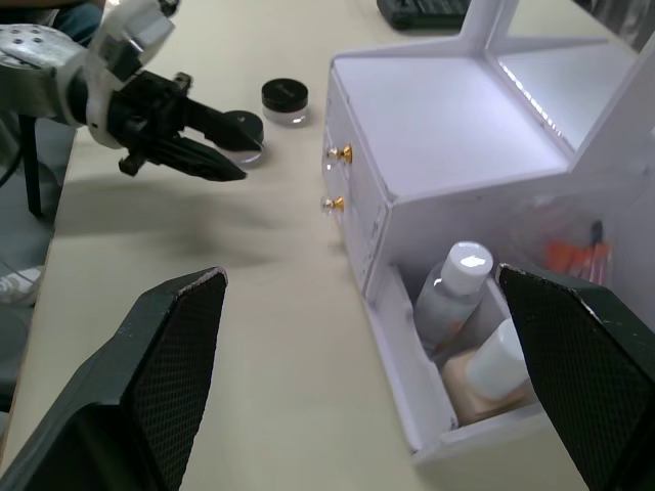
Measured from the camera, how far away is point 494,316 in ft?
0.738

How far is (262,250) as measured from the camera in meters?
0.338

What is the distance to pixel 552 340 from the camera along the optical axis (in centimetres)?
8.1

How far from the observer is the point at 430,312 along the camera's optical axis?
238 millimetres

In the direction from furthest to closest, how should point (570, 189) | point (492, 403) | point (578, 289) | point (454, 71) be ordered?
point (454, 71) > point (570, 189) > point (492, 403) > point (578, 289)

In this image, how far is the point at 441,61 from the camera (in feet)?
1.065

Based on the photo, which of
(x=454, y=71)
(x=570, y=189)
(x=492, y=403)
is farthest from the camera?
(x=454, y=71)

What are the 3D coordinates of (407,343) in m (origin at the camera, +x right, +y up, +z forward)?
(0.047, -0.061, 0.244)

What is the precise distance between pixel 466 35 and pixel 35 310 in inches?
15.57

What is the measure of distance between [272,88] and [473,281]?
0.335m

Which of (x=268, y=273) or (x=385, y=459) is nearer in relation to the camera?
(x=385, y=459)

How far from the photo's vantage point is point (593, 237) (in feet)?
0.911

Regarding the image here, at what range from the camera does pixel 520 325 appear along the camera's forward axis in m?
0.095

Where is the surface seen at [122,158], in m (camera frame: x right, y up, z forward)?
(-0.203, 0.082, 0.392)

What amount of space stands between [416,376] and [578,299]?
0.585 ft

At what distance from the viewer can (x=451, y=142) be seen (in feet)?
0.854

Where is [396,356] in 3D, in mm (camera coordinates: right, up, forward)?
(44, -75, 265)

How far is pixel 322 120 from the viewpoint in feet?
1.498

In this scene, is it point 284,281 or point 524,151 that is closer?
point 524,151

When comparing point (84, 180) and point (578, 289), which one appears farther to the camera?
point (84, 180)

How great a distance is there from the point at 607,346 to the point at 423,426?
0.633 ft

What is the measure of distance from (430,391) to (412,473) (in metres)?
0.065

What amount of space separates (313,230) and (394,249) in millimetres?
118
